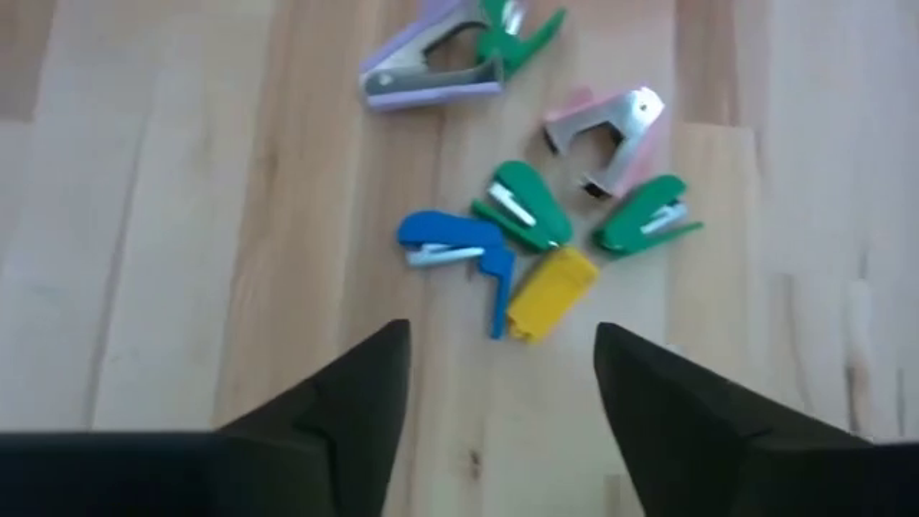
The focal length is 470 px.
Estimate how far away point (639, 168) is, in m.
0.195
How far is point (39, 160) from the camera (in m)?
0.185
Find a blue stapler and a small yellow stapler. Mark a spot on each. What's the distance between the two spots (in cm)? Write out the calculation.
Blue stapler: at (445, 237), depth ≈ 17.4 cm
Small yellow stapler: at (563, 279), depth ≈ 16.9 cm
Gap across the image ≈ 4.5 cm
Depth gap = 17.4 − 16.9 = 0.5 cm
Distance = √(gap across the image² + depth gap²) = √(4.5² + 0.5²) = 4.5 cm
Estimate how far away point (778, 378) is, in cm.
18.9
